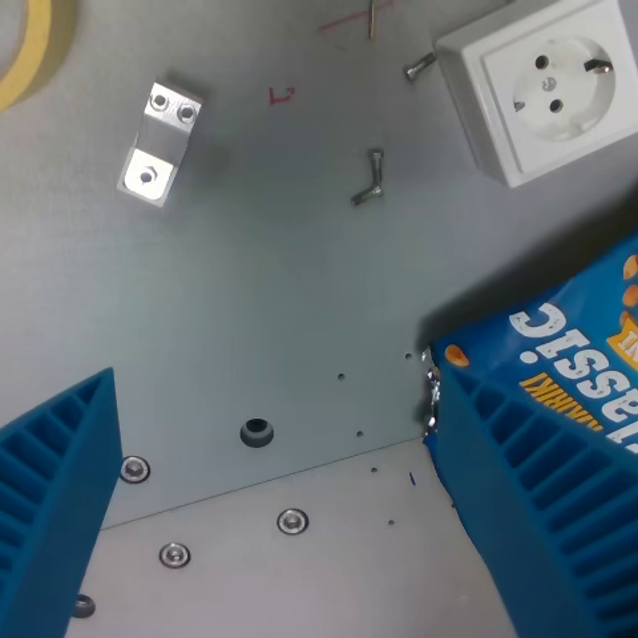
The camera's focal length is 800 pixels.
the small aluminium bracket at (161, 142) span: 52 millimeters
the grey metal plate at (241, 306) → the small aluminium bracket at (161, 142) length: 92 millimeters
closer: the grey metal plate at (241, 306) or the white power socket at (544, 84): the white power socket
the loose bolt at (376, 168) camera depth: 373 millimeters
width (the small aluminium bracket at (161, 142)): 22 millimeters
